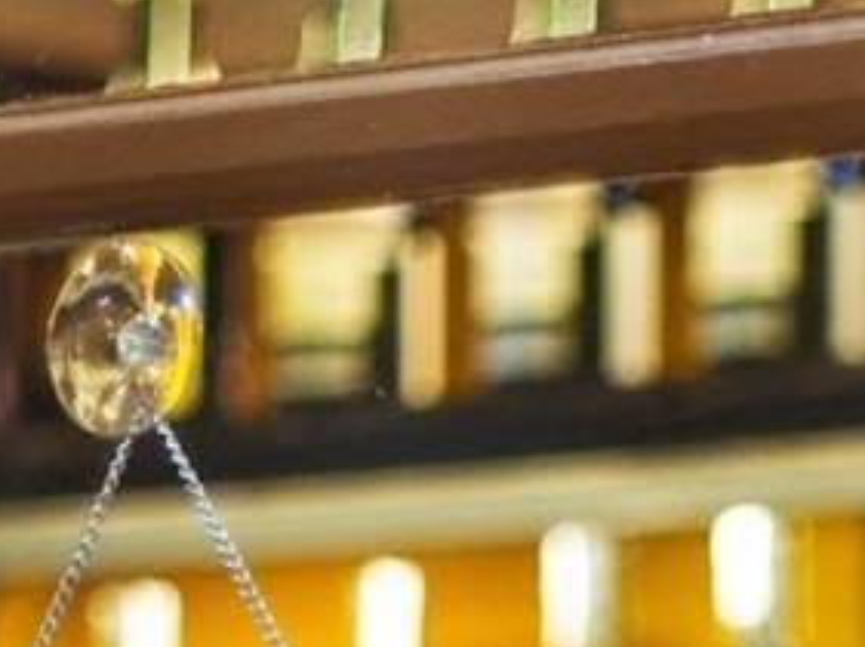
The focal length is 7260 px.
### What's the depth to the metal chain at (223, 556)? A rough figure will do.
2.1 metres

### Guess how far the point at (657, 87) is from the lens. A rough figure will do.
1.9 metres

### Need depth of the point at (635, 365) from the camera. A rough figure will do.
3.3 metres

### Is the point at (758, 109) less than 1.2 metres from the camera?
No

